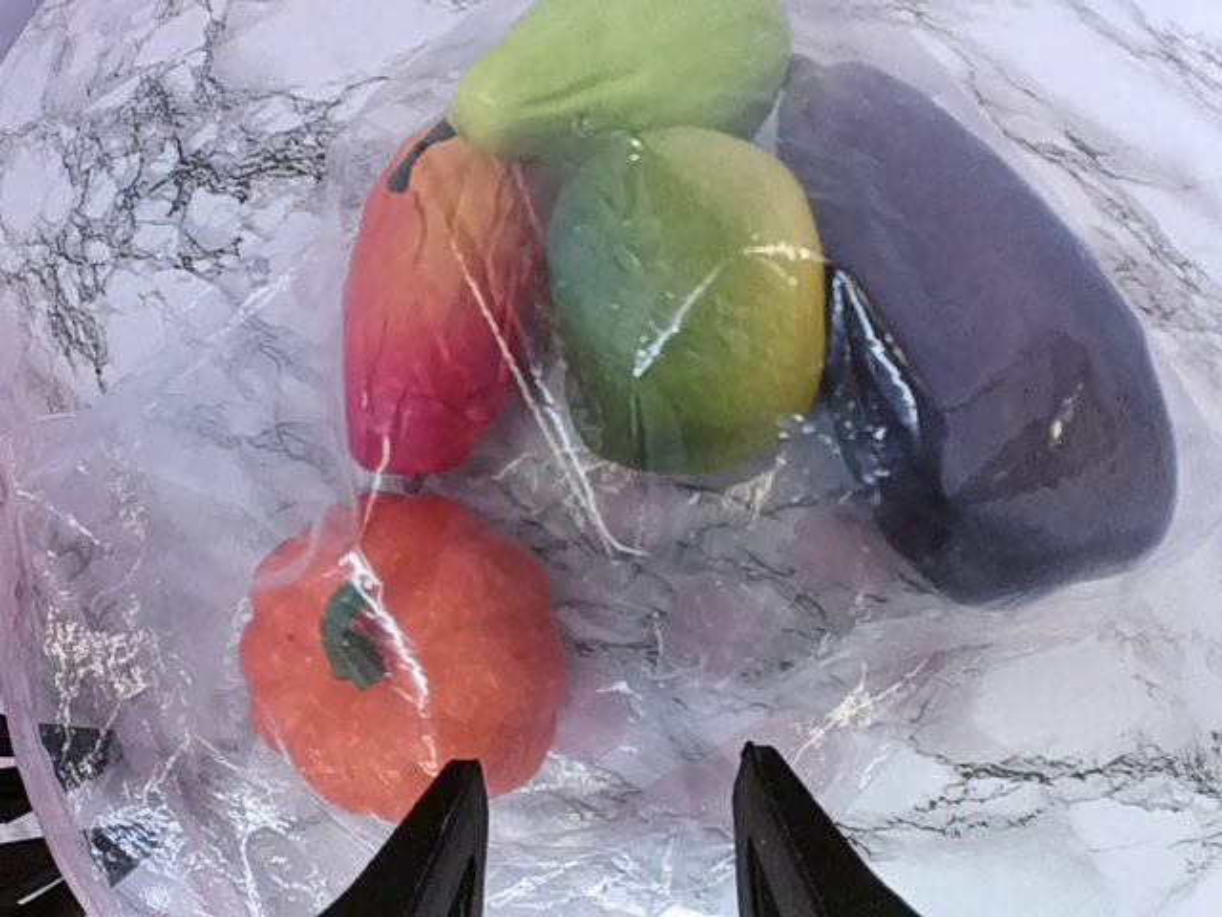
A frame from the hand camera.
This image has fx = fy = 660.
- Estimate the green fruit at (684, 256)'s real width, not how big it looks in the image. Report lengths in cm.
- 4.7 centimeters
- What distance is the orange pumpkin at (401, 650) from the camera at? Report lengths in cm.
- 12.7 centimeters
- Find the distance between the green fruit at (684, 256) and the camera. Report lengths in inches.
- 4.2 inches
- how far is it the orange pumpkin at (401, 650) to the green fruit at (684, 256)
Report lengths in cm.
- 9.3 centimeters
